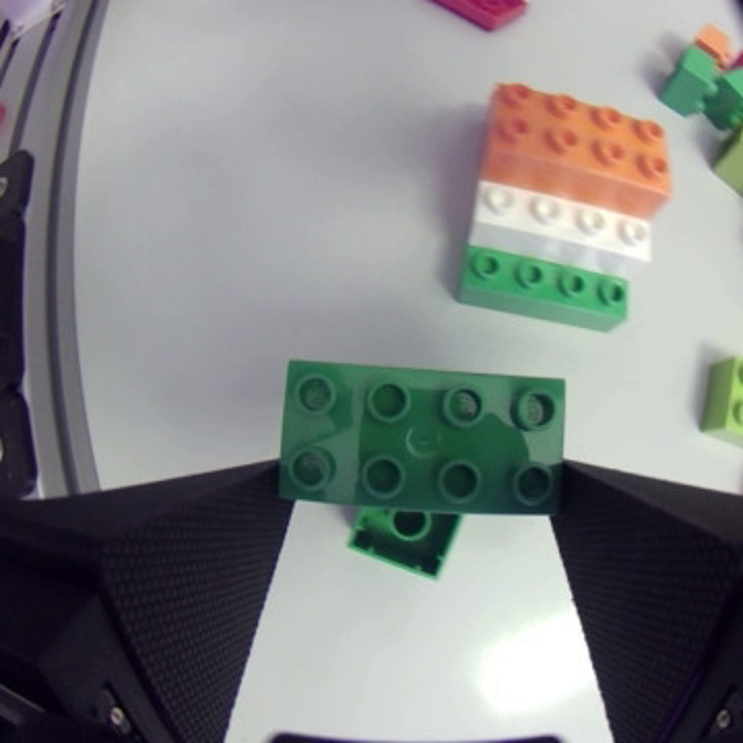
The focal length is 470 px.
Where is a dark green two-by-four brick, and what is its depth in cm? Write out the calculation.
Location: (428, 438)
Opposite edges: (284, 430), (562, 450)
Size in the image = √((562 - 284)² + (450 - 430)²) = 279 px
Actual size ≈ 6.8 cm
Distance = focal length · actual size / size in the image = 470 · 6.8 / 279 = 11.5 cm
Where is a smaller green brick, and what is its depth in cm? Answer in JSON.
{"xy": [407, 535], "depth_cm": 14.1}
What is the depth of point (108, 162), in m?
0.192
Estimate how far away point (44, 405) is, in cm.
13.5
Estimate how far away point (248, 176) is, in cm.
19.1
